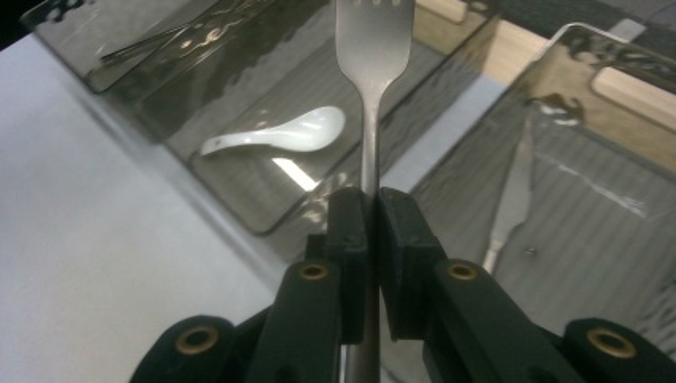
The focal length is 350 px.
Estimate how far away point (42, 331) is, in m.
0.27
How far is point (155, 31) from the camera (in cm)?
40.8
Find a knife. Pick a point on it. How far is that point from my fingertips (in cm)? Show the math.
Where the fingertips would meet: pixel (364, 211), depth ~ 11.2 cm
Knife: pixel (515, 198), depth ~ 26.8 cm
Forward = object depth - fingertip depth = 26.8 - 11.2 = 15.6 cm
Right of the fingertips ~ 12.9 cm
Down from the fingertips ~ -0.1 cm
Total distance = sqrt(forward**2 + right**2 + down**2) = sqrt(15.6**2 + 12.9**2 + (-0.1)**2) = 20.2 cm
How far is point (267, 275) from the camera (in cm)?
26.7
